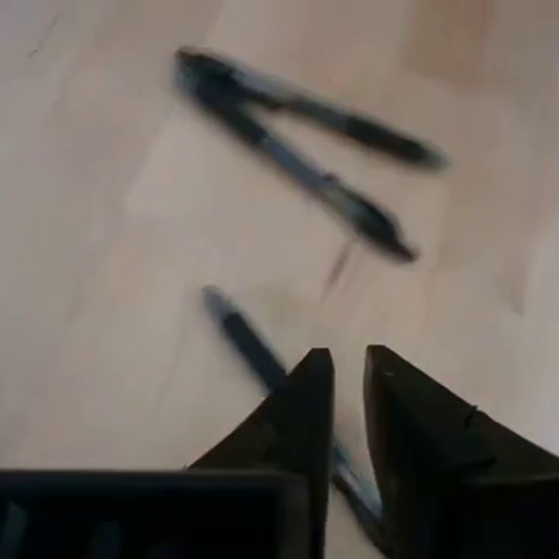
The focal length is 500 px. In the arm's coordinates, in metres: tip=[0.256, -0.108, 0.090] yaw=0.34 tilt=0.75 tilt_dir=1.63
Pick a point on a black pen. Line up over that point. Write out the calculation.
Black pen: at (252, 347)
Where the gripper would land: (253, 419)
Offset right in the image: about -0.002 m
Offset up in the image: about 0.028 m
Image right, in the arm's axes = (cos(yaw), sin(yaw)) = (cos(0.34), sin(0.34)) = (0.943, 0.333)
Image up, in the arm's axes = (-sin(yaw), cos(yaw)) = (-0.333, 0.943)
Move = offset right * image right + offset up * image up = -0.002 * (0.943, 0.333) + 0.028 * (-0.333, 0.943) = (-0.011, 0.026) m
Target = tip + move = (0.256, -0.108) + (-0.011, 0.026) = (0.245, -0.082) m
Distance to move = sqrt((-0.011)^2 + 0.026^2) = 0.028 m
Already lined up (within 0.02 m)? 0.028 >= 0.02, so no
